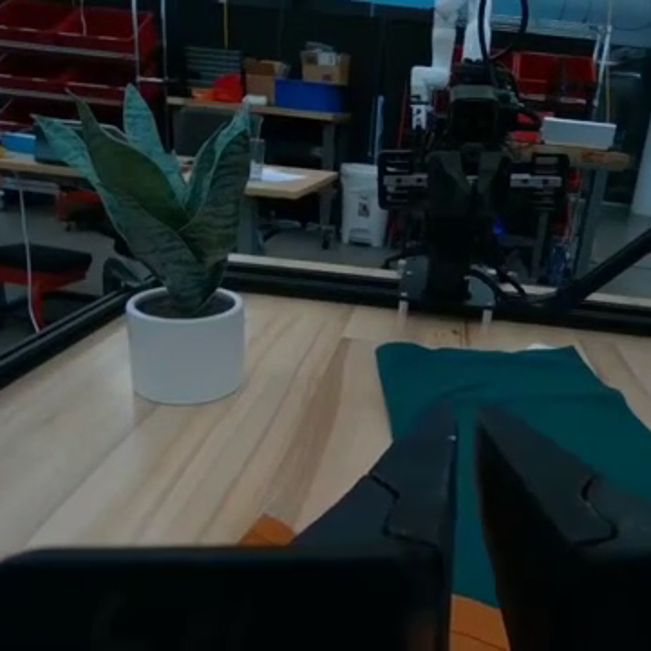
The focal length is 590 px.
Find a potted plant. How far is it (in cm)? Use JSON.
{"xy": [174, 216], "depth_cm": 42.7}
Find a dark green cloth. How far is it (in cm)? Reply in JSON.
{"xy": [539, 382], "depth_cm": 57.9}
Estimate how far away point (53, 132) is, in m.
0.447
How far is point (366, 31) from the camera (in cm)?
446.6
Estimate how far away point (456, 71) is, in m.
0.610
